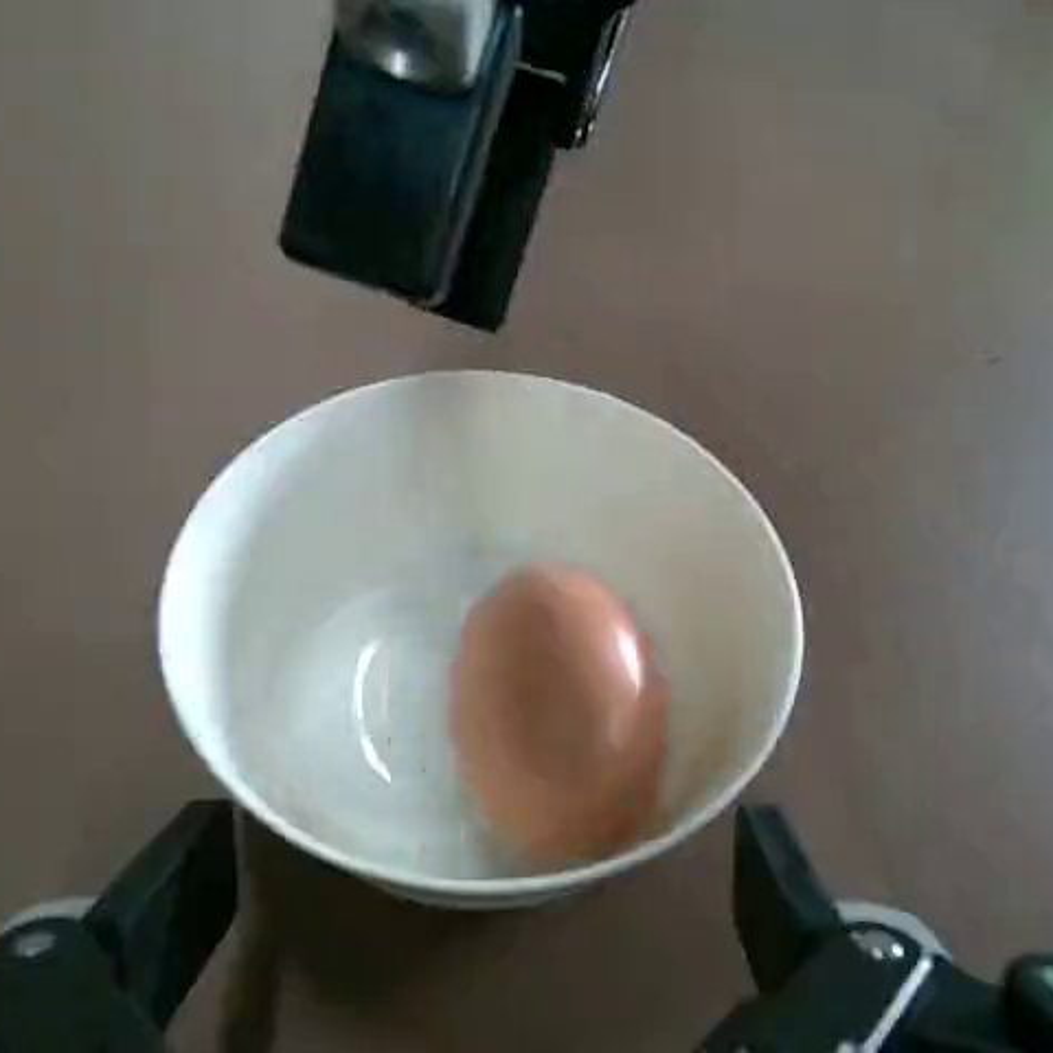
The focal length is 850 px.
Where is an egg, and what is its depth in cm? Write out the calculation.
Location: (556, 714)
Endpoints: (450, 718), (667, 718)
Size in pixels = 667 - 450 = 217 px
Physical size: about 4.4 cm
Distance from the camera = focal length * physical size / size in pixels = 850 * 4.4 / 217 = 17.2 cm
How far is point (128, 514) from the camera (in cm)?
22.0
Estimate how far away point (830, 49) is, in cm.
46.5
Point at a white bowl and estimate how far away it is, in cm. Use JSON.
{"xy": [301, 637], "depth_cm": 17.5}
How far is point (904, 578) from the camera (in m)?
0.229
